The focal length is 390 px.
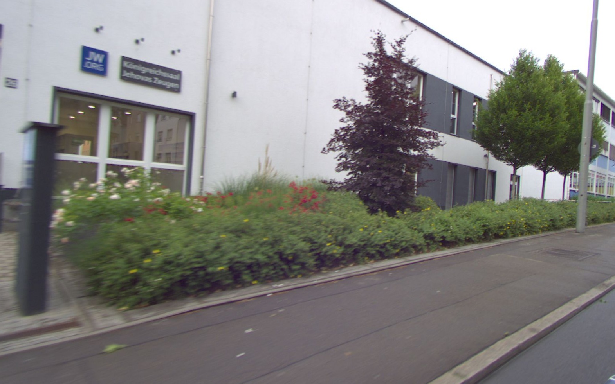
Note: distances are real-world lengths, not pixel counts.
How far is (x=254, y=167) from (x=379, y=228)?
6.82 metres

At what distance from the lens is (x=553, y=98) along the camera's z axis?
17.0 metres

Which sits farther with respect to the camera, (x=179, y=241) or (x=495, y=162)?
(x=495, y=162)

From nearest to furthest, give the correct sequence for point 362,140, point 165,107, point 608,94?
1. point 165,107
2. point 362,140
3. point 608,94

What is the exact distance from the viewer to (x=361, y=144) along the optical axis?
39.7ft

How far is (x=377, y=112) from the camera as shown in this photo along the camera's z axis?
11492 mm

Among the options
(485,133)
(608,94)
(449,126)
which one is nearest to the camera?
(485,133)

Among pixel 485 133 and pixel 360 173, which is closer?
pixel 360 173

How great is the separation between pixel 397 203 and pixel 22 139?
31.1ft

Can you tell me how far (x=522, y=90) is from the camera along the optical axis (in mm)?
17292

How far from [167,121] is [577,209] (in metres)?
15.8

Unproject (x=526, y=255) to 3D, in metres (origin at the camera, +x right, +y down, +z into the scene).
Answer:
(4.37, 1.22, 7.75)

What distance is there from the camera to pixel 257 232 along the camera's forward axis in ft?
18.7

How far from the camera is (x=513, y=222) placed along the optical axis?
10523 mm

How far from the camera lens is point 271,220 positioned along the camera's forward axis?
232 inches

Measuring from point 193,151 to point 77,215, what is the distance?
241 inches

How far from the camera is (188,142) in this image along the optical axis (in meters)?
11.7

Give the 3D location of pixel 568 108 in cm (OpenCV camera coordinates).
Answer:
(1279, -396, 1890)

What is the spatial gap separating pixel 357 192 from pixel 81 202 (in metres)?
6.34

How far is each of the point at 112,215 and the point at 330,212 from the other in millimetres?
3674

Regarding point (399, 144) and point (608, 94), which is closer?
point (399, 144)

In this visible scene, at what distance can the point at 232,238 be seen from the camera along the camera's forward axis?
5279mm

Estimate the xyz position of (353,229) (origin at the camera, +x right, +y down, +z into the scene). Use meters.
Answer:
(0.81, 0.64, 6.90)
